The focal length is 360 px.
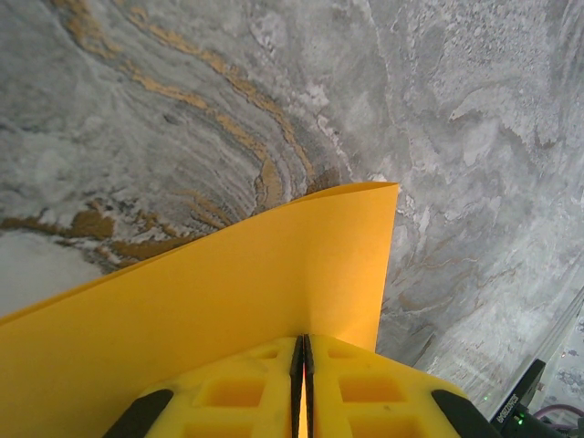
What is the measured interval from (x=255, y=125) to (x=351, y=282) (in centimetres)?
5.3

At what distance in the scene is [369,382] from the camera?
0.230 ft

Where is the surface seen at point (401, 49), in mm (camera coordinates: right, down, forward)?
(24, -39, 83)

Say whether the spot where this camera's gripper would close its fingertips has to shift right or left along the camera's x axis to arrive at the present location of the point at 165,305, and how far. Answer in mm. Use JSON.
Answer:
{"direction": "left", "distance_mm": 24}

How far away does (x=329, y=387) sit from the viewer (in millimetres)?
64

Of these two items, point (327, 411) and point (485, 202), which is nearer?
point (327, 411)

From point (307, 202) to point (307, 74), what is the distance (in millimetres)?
26

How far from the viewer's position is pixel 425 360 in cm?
16.4

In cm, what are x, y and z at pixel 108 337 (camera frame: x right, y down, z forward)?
(-3.0, 1.9, 5.7)

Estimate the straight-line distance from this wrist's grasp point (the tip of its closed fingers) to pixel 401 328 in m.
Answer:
0.056

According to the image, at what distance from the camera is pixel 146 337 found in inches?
2.42

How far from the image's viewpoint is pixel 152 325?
0.062m

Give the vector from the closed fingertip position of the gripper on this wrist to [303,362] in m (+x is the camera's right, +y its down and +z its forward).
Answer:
(0.000, -0.001, -0.009)

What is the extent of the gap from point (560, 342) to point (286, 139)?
65.1 cm

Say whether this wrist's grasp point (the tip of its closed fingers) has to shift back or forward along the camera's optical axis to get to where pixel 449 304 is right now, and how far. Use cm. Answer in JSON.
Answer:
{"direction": "forward", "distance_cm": 6.7}

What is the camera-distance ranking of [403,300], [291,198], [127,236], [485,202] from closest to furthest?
[127,236], [291,198], [403,300], [485,202]

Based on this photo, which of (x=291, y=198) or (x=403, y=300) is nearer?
(x=291, y=198)

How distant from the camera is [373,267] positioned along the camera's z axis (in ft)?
0.339

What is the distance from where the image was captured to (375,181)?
92mm

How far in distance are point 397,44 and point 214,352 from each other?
0.078 meters

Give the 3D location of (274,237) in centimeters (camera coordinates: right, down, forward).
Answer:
(-0.5, 0.4, 7.4)

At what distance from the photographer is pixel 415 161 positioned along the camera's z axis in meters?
0.102

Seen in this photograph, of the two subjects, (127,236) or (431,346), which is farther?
(431,346)

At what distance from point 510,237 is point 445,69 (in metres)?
0.128

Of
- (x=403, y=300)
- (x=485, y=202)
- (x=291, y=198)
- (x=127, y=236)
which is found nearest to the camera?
(x=127, y=236)

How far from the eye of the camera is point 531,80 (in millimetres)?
139

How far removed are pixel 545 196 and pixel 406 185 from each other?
0.508 ft
